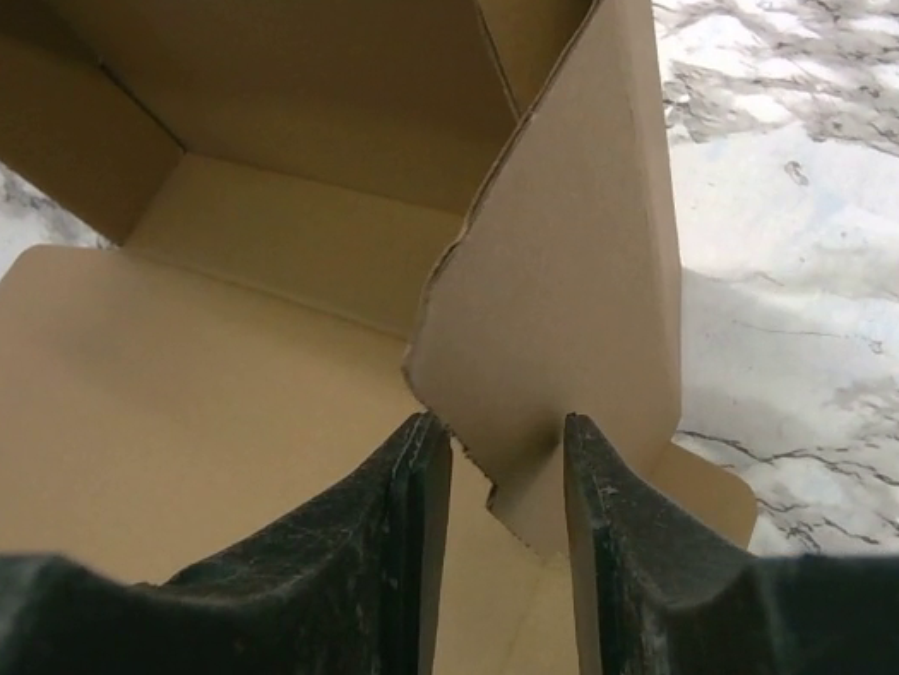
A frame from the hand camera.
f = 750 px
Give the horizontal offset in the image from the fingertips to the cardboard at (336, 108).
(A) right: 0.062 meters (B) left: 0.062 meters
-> (B)
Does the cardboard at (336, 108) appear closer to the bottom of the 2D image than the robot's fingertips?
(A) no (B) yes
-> (A)
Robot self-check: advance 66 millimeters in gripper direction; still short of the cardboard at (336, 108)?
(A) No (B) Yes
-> (B)
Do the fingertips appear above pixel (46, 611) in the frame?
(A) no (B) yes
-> (B)
